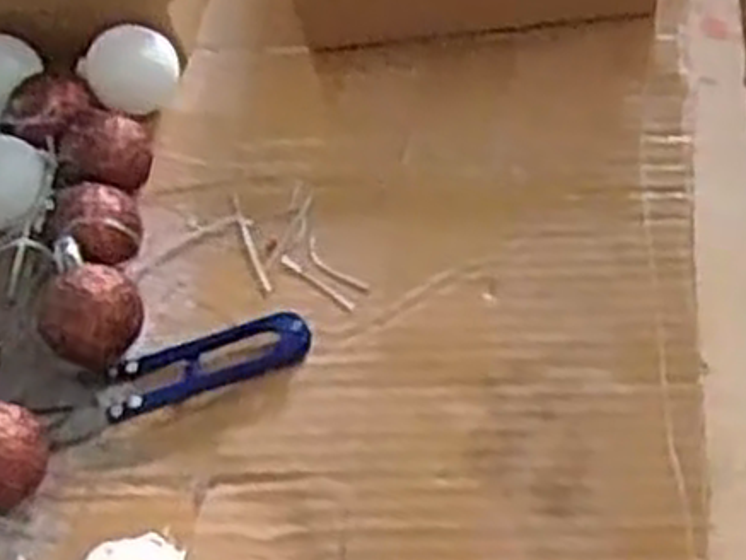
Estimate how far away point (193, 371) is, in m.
0.489
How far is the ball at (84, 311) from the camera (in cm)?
49.9
